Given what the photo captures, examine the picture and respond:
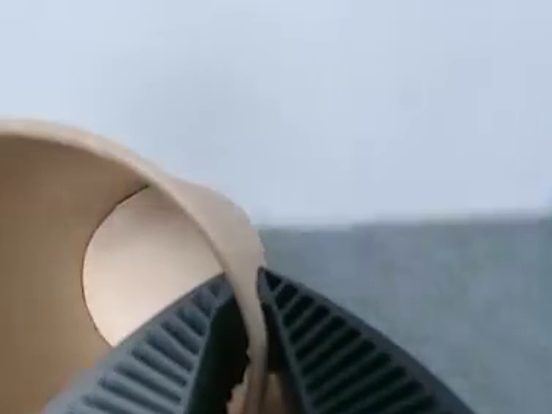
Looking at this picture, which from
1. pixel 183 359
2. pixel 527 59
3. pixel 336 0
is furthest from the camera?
pixel 527 59

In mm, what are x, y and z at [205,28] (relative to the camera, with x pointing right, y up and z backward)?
(-44, 111, -409)

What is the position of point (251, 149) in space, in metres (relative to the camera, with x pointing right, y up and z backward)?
(-0.019, 0.043, -0.493)

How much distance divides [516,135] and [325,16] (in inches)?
8.30

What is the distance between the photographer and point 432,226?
0.589 m

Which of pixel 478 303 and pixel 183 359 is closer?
pixel 183 359

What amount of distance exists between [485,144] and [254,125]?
19.7cm

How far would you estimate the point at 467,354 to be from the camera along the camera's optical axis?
1.647 ft

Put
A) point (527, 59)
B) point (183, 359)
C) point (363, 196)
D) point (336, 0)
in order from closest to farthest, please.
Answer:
point (183, 359) < point (336, 0) < point (527, 59) < point (363, 196)

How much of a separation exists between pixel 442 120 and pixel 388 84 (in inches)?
2.54

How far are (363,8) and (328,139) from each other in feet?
0.368

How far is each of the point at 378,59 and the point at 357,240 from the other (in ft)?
0.554

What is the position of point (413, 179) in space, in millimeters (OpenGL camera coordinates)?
(116, 23, -551)

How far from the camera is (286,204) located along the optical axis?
544 millimetres

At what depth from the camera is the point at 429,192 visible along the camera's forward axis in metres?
0.567

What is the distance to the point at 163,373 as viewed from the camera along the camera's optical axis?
100mm

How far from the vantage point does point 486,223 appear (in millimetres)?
609

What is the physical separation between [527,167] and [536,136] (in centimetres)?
3.6

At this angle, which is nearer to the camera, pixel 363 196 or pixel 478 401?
pixel 478 401

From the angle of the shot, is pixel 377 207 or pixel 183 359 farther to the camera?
pixel 377 207

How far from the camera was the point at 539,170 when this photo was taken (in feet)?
1.878

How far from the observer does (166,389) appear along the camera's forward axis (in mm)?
96

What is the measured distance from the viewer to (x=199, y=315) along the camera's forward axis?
113 mm
